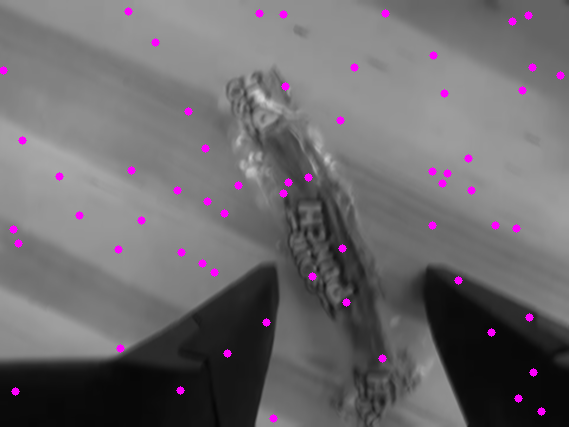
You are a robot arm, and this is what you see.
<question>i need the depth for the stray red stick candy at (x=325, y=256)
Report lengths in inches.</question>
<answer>Estimated at 4 inches.</answer>
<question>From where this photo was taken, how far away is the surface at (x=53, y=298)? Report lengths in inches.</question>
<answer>I'd say 4 inches.</answer>
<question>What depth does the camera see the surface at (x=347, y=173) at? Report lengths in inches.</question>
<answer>Close to 4 inches.</answer>
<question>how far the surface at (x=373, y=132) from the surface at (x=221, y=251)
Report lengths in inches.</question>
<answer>Approximately 2 inches.</answer>
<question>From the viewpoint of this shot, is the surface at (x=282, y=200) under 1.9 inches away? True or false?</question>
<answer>false</answer>
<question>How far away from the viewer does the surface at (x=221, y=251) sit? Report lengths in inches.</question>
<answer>The depth is 4 inches.</answer>
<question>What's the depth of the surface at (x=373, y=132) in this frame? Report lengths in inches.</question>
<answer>Approximately 4 inches.</answer>
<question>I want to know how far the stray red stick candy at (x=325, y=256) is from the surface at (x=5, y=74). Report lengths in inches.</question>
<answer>Approximately 3 inches.</answer>
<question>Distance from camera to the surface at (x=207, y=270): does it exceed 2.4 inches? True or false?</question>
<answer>true</answer>
